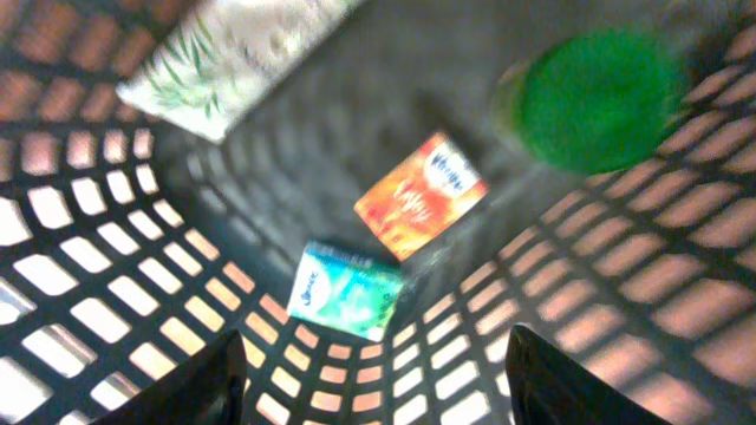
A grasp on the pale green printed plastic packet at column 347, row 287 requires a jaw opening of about 7.3 centimeters.
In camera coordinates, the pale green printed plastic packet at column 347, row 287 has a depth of 26.9 centimeters.
